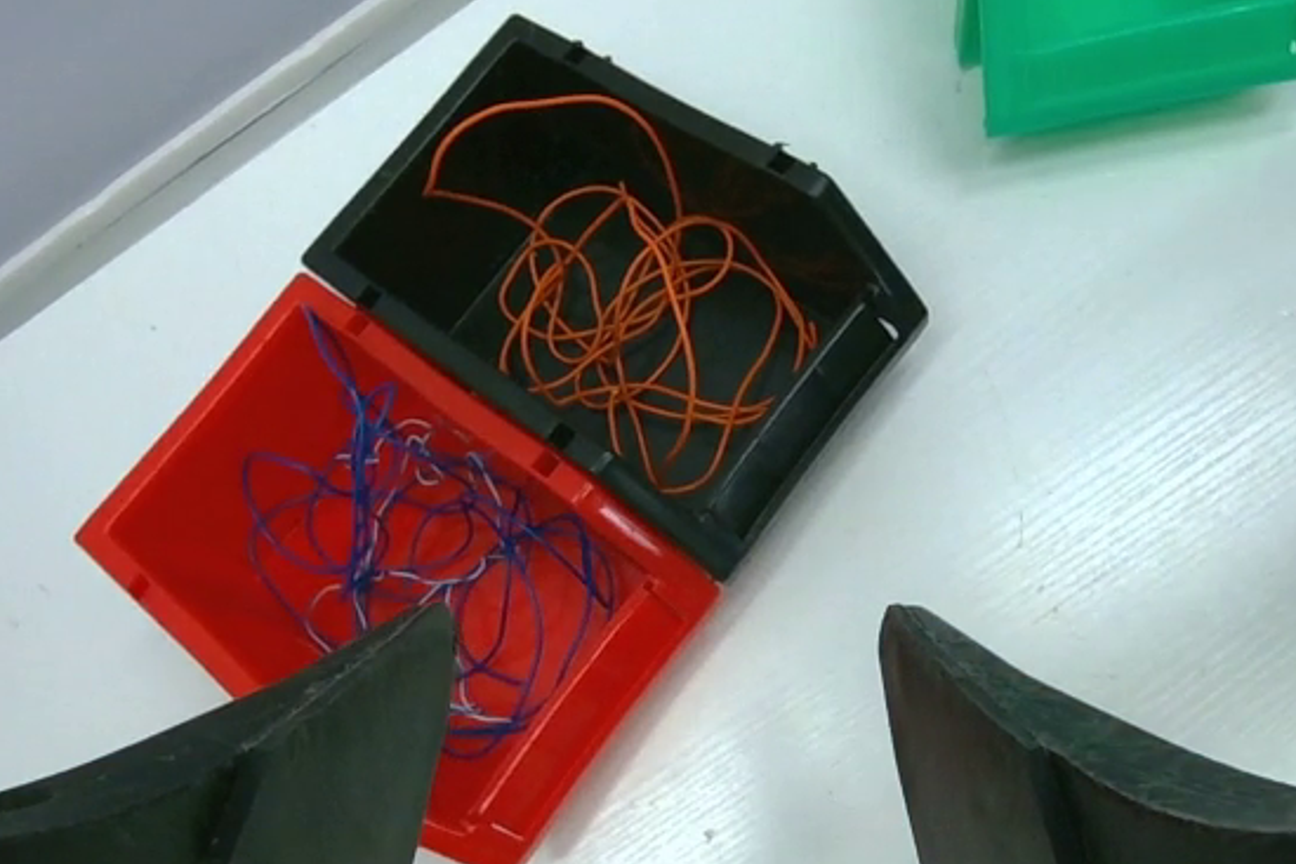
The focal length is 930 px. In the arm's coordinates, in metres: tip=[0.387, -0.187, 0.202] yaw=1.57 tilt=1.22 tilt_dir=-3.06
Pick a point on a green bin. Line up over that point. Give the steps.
Green bin: pixel (1179, 27)
Spot straight below the gripper: (799, 732)
Offset right in the picture ≈ 0.145 m
Offset up in the picture ≈ 0.226 m
Picture right, in the arm's axes = (cos(yaw), sin(yaw)) = (cos(1.57), sin(1.57)) = (0.001, 1.000)
Picture up, in the arm's axes = (-sin(yaw), cos(yaw)) = (-1.000, 0.001)
Move = offset right * picture right + offset up * picture up = 0.145 * (0.001, 1.000) + 0.226 * (-1.000, 0.001) = (-0.226, 0.145) m
Goal = tip + move = (0.387, -0.187) + (-0.226, 0.145) = (0.161, -0.042) m
Length of the move = sqrt((-0.226)^2 + 0.145^2) = 0.269 m
Already lined up (within 0.02 m)? 0.269 >= 0.02, so no
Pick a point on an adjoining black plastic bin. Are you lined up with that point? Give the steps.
Adjoining black plastic bin: pixel (415, 260)
Spot straight below the gripper: (799, 732)
Offset right in the picture ≈ -0.131 m
Offset up in the picture ≈ 0.171 m
Picture right, in the arm's axes = (cos(yaw), sin(yaw)) = (cos(1.57), sin(1.57)) = (0.001, 1.000)
Picture up, in the arm's axes = (-sin(yaw), cos(yaw)) = (-1.000, 0.001)
Move = offset right * picture right + offset up * picture up = -0.131 * (0.001, 1.000) + 0.171 * (-1.000, 0.001) = (-0.171, -0.131) m
Goal = tip + move = (0.387, -0.187) + (-0.171, -0.131) = (0.216, -0.318) m
Length of the move = sqrt((-0.171)^2 + (-0.131)^2) = 0.215 m
Lined up (within 0.02 m)? 0.215 >= 0.02, so no
